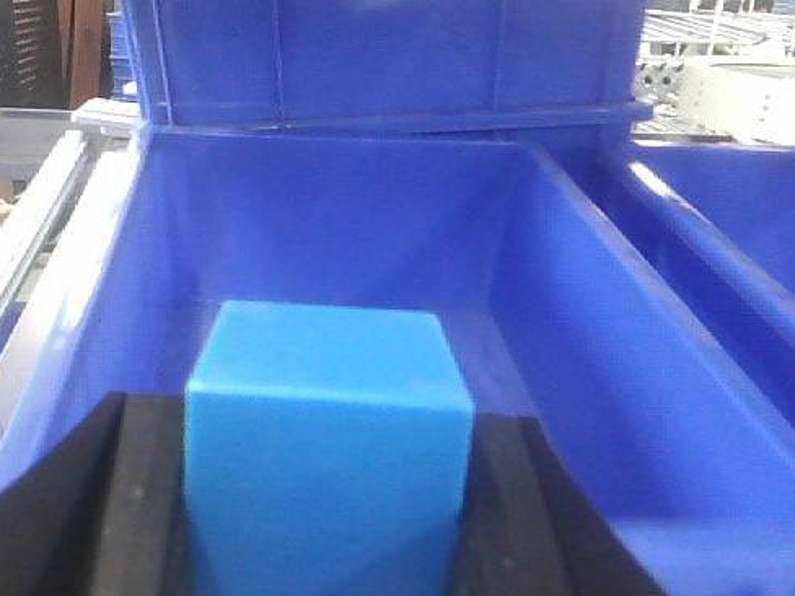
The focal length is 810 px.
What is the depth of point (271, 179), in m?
0.68
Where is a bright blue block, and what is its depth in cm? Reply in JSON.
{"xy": [331, 414], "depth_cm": 9.5}
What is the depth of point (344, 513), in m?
0.10
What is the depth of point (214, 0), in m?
0.65
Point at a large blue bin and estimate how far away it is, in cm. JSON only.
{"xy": [476, 235], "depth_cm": 70.2}
